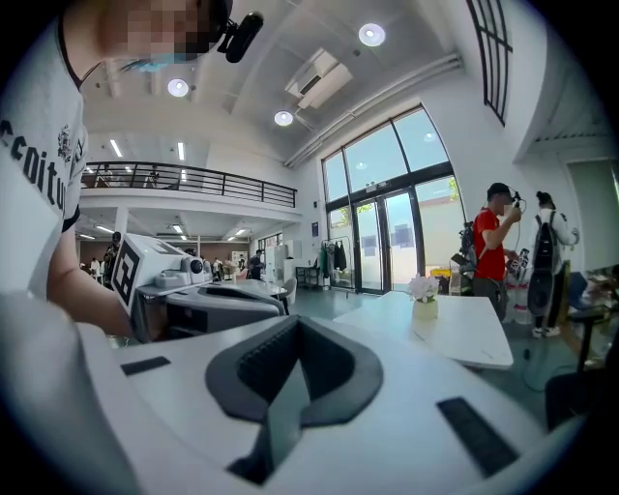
Prompt: Which of the point at x=327, y=301 and the point at x=246, y=229 is at the front, depth-wise? Use a full sentence.
Response: From the camera's viewpoint, the closer of the point at x=327, y=301 and the point at x=246, y=229 is the point at x=327, y=301.

Prompt: When you look at this photo, can you tell me which of the two, the vase or the point at x=221, y=238, is positioned farther away from the camera that took it? Use a full sentence.
Response: Comparing the point at x=221, y=238 and the vase, the more distant object is the point at x=221, y=238.

Prompt: Please tell me the depth of the point at x=221, y=217 as seen from the camera. Measure in meters. Use a full sentence.
Response: The camera is separated from the point at x=221, y=217 by 4.22 m.

